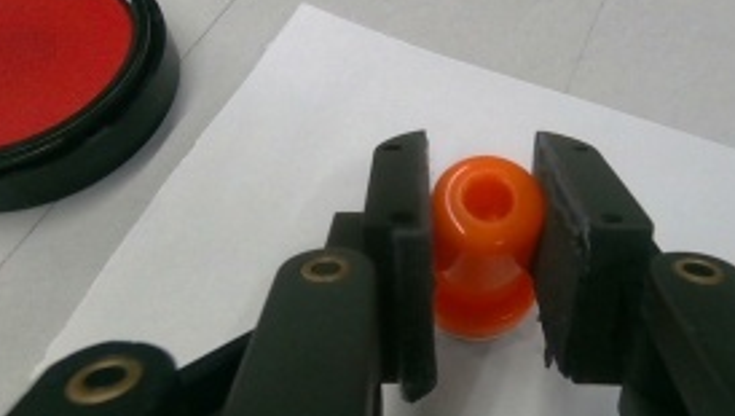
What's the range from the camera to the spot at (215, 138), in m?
around 0.140 m
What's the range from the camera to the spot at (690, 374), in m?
around 0.057 m
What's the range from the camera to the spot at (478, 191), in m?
around 0.099 m
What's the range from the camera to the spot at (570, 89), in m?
around 0.142 m
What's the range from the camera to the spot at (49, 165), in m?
around 0.126 m
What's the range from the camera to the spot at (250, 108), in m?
around 0.144 m
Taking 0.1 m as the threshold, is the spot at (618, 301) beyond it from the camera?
no
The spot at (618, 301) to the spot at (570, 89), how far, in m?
around 0.079 m
